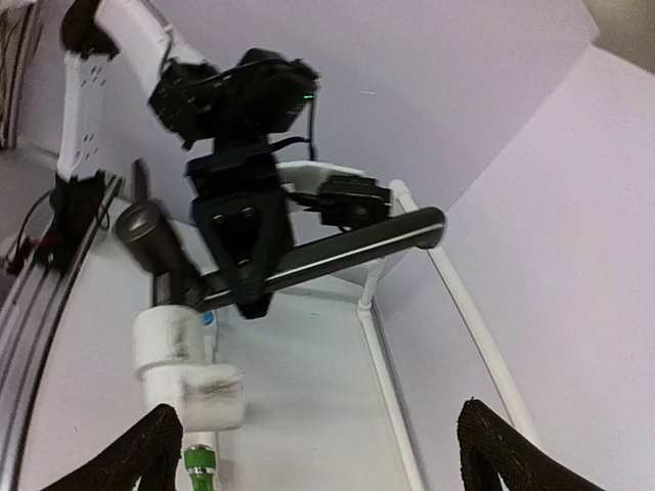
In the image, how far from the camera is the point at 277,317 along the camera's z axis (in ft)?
2.429

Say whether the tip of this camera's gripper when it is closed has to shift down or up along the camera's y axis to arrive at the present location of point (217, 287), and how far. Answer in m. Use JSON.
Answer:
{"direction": "up", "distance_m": 0.025}

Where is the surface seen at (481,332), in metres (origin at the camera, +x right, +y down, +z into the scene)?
(0.205, 0.110, 0.407)

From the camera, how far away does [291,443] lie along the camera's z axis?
54.0cm

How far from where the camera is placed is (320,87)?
64.1cm

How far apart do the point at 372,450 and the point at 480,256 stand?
489 mm

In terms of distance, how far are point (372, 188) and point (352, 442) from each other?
552 millimetres

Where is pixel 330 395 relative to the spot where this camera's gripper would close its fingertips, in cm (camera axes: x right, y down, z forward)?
(1.8, 24.8, 57.2)

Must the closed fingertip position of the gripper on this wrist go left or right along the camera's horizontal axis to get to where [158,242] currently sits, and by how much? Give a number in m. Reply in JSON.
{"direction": "left", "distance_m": 0.084}

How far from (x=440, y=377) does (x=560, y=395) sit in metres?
0.292

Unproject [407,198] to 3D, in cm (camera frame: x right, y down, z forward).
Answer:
(15.4, -8.3, 60.3)

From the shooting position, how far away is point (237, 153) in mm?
232

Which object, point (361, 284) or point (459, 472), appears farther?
point (361, 284)

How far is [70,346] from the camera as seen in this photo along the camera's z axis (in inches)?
17.01

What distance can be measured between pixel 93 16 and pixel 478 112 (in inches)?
29.81

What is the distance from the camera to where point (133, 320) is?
0.535 meters

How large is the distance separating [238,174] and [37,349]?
43.8 centimetres

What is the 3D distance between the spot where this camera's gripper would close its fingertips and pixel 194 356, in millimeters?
82

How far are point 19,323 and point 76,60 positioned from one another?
38.8 cm

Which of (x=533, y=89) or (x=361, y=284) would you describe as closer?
(x=533, y=89)

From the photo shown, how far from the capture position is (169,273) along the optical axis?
0.178m

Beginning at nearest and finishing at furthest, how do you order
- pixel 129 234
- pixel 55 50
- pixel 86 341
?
pixel 129 234 → pixel 86 341 → pixel 55 50

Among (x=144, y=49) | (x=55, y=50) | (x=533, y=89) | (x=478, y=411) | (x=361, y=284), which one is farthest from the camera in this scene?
(x=361, y=284)

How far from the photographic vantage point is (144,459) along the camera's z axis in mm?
71

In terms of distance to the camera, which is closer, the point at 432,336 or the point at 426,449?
the point at 426,449

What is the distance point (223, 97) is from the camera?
0.941ft

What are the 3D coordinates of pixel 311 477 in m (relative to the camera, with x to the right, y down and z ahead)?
(-0.014, 0.390, 0.509)
